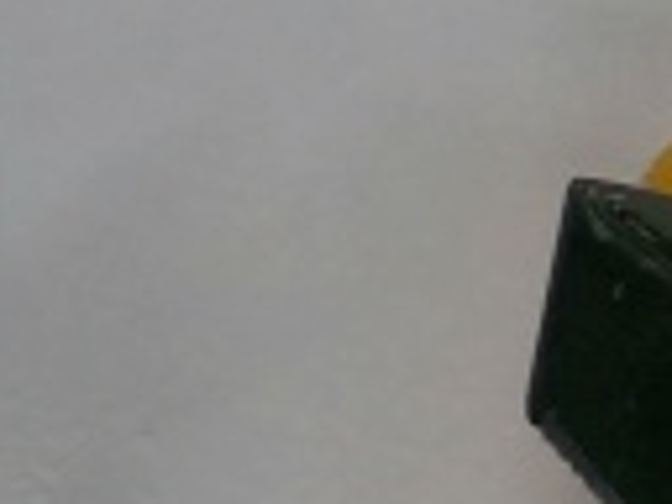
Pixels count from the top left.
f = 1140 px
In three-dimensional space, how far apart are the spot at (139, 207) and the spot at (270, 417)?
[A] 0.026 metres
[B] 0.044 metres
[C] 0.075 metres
[B]
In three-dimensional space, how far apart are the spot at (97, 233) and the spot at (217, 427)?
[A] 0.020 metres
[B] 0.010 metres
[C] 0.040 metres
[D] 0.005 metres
[C]
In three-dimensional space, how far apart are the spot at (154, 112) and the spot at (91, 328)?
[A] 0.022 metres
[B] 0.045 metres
[B]
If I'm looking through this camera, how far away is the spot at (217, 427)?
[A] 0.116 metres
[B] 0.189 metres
[B]
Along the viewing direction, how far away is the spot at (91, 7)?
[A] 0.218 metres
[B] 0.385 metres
[A]
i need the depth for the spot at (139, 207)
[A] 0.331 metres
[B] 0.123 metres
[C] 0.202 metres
[C]
